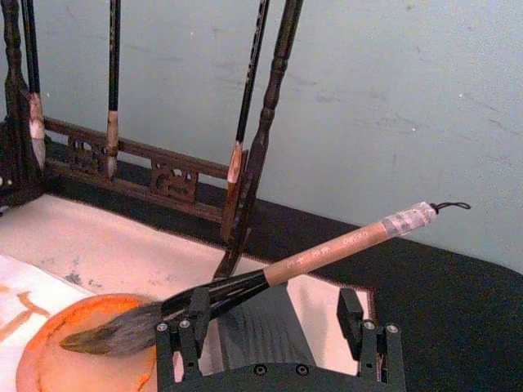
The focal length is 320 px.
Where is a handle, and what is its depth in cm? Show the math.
Location: (396, 224)
Edge pixels: (266, 279), (434, 209)
Span in the image = sqrt((434 - 266)**2 + (279 - 209)**2) = 182 px
True span ~ 11.3 cm
Distance = focal length * true span / span in the image = 320 * 11.3 / 182 = 19.9 cm
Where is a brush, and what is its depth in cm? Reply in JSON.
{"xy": [127, 334], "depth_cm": 19.1}
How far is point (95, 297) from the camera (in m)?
0.250
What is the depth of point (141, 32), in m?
0.442
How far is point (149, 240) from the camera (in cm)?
35.0
